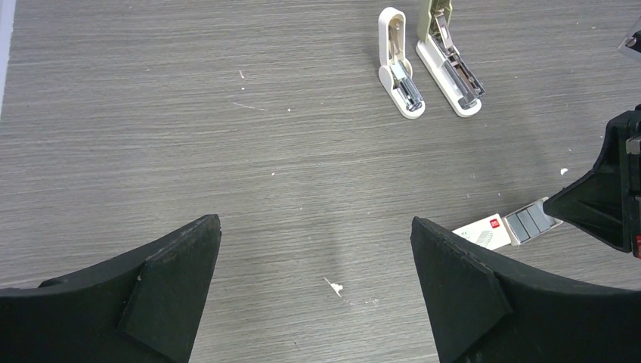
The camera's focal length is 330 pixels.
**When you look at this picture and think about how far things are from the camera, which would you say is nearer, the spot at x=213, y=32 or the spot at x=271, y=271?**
The spot at x=271, y=271.

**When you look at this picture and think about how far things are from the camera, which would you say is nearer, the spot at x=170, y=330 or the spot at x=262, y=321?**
The spot at x=170, y=330.

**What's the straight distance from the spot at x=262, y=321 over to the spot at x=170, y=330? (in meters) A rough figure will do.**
About 0.22 m.

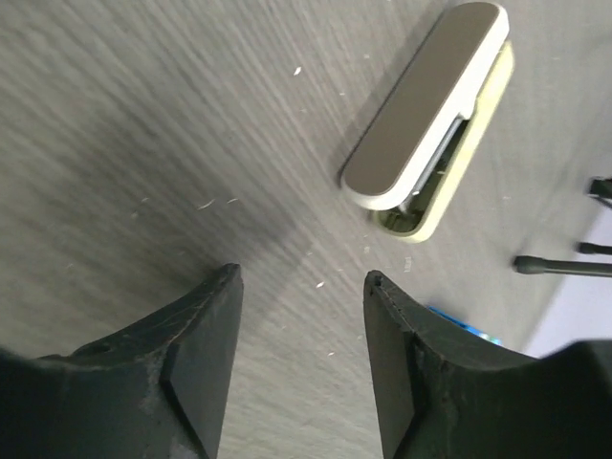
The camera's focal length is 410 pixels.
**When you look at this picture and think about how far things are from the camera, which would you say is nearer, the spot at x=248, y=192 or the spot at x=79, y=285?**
The spot at x=79, y=285.

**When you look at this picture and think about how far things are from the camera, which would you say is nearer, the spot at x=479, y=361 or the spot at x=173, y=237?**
The spot at x=479, y=361.

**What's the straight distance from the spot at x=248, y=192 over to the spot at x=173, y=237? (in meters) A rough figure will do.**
About 0.03 m.

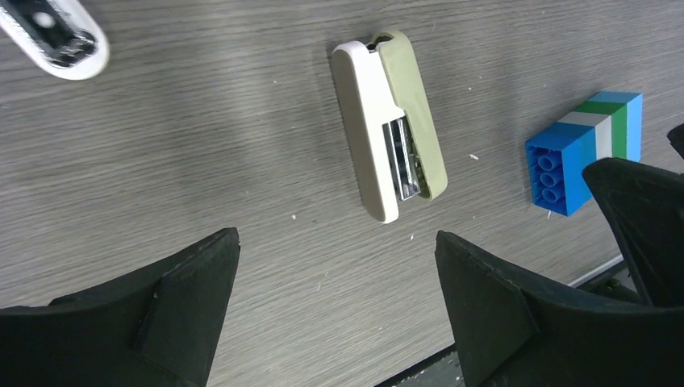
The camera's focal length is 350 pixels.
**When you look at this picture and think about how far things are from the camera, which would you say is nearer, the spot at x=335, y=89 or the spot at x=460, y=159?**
The spot at x=335, y=89.

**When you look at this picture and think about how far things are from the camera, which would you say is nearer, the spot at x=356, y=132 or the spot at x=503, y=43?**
The spot at x=356, y=132.

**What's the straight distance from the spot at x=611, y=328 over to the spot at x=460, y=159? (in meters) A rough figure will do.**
About 0.21 m.

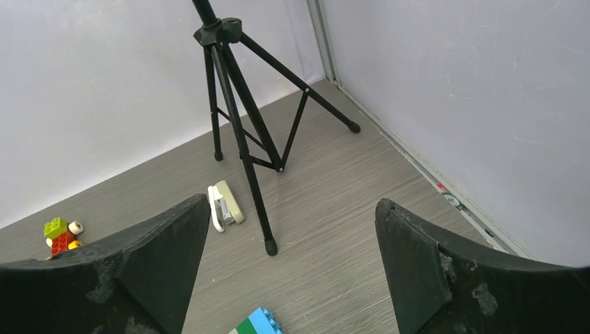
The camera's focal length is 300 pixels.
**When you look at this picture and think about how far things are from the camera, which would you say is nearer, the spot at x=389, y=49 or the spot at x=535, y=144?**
The spot at x=535, y=144.

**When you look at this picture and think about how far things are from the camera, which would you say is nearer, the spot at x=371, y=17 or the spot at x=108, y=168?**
The spot at x=371, y=17.

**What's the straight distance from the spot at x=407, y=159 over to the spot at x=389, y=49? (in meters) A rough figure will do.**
About 0.18 m.

